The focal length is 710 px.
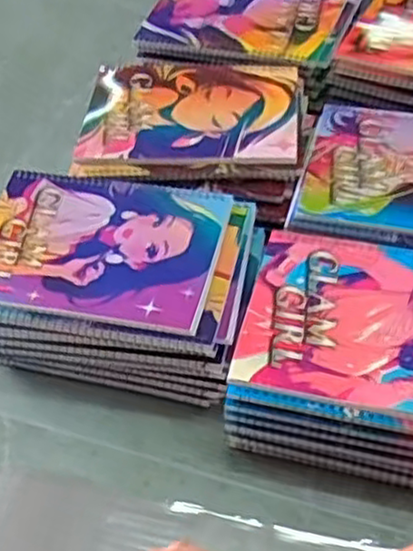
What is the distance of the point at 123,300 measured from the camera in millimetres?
530

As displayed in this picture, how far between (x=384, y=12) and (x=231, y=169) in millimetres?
294

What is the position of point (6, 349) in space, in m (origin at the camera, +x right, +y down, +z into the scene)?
(-0.159, 0.059, 0.554)

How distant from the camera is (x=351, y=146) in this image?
0.65m

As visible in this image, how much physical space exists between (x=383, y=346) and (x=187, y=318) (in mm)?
138

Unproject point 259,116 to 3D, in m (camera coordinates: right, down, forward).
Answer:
(0.047, -0.144, 0.684)

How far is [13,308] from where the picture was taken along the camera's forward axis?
534mm

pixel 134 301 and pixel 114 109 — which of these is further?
pixel 114 109

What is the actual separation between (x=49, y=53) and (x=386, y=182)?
0.53 m

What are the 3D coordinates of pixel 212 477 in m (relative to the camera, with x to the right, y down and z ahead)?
(0.005, 0.152, 0.524)

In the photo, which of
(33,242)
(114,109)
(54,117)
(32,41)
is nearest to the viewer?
(33,242)

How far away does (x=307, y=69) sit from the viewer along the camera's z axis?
0.74 metres

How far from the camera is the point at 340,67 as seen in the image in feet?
2.47

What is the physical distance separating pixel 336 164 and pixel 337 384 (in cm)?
22.6

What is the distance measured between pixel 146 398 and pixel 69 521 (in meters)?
0.12

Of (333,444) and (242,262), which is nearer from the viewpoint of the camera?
(333,444)

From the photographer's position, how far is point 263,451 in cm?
52.6

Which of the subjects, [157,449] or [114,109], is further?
[114,109]

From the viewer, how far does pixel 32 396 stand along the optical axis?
579mm

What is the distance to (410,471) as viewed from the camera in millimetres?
490

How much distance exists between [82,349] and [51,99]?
0.45 metres

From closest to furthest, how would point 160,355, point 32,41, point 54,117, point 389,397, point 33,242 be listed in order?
1. point 389,397
2. point 160,355
3. point 33,242
4. point 54,117
5. point 32,41

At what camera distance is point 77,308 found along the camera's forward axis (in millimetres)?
525
